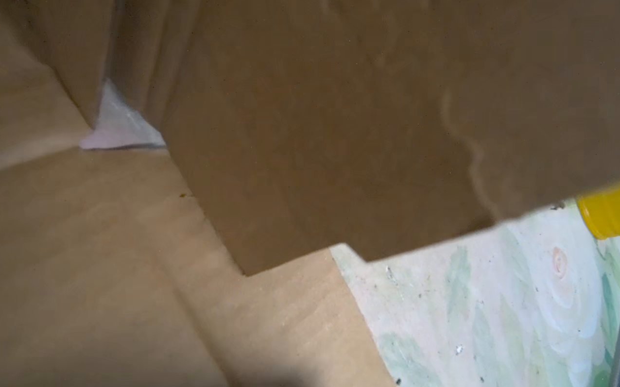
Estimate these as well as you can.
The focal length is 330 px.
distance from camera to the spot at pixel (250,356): 3.9 inches
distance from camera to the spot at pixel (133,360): 3.2 inches
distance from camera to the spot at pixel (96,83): 3.2 inches
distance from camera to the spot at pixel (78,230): 3.3 inches
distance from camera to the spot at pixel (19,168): 3.2 inches
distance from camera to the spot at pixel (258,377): 3.8 inches
